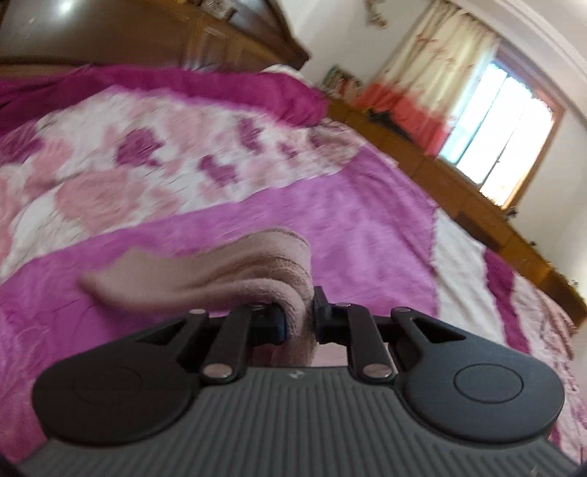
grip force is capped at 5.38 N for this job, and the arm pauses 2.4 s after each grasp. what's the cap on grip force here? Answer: the grip force is capped at 5.38 N.
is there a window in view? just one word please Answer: yes
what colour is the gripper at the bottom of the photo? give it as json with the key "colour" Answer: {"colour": "black"}
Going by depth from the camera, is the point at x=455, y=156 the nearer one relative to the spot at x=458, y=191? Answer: nope
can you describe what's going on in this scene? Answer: a dark gripper is in front of a bed with a purple, pink and white floral cover, and a soft pinkish piece of fabric is draped up and over near its fingers. behind the bed there's dark wood on the left, and a bright window with a patterned curtain on the right.
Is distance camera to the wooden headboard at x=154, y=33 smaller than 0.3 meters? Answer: nope
